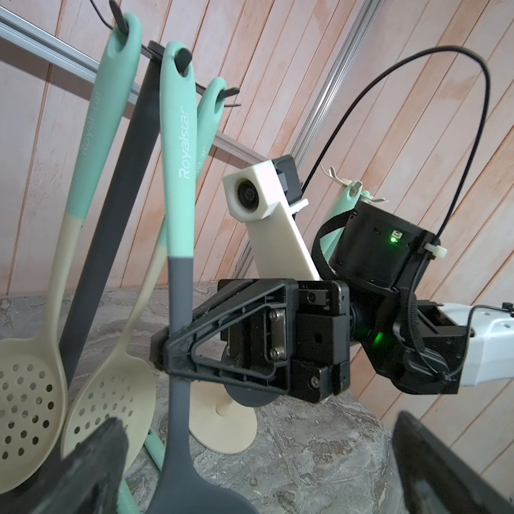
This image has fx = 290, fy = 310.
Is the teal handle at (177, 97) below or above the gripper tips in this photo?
above
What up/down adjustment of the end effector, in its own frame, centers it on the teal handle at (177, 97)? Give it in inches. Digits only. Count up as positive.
+3.6
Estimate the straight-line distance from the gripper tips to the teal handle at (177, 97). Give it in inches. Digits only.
5.6
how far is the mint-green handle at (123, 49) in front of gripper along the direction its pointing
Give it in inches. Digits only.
4.4
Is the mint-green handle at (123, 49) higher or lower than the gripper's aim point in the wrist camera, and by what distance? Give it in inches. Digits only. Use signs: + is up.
+4.4
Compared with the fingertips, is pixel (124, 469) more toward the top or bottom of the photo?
bottom
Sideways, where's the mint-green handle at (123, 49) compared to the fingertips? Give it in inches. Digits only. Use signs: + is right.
-2.7
